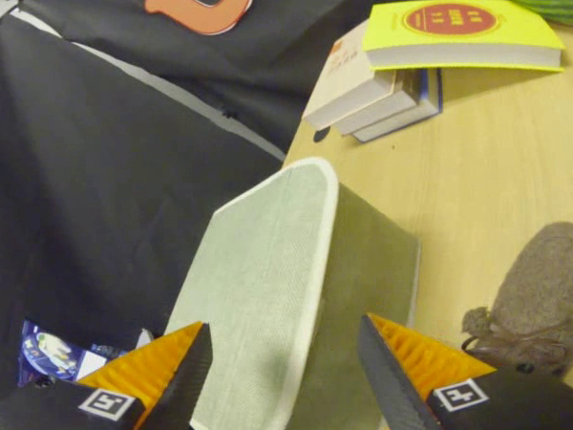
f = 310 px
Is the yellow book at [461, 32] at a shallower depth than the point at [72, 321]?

yes

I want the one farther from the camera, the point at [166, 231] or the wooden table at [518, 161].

point at [166, 231]

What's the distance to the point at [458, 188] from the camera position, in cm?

33.0

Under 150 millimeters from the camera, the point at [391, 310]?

no

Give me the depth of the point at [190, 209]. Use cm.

103.0

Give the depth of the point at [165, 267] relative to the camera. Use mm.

1017

